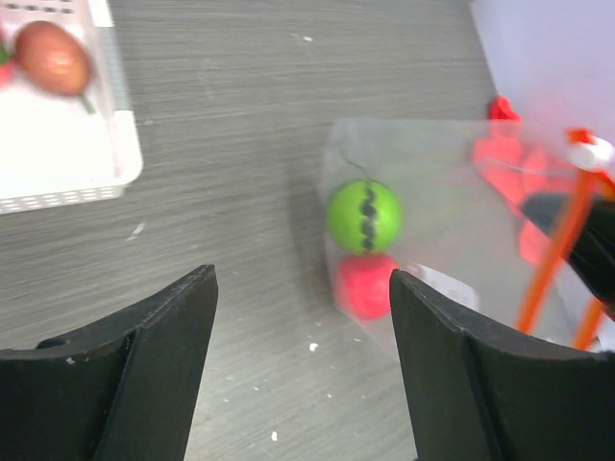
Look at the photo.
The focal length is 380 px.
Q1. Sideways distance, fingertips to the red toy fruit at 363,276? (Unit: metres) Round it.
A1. 0.06 metres right.

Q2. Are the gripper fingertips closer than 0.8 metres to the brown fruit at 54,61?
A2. Yes.

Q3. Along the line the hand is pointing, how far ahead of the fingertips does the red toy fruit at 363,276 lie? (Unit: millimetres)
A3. 140 millimetres.

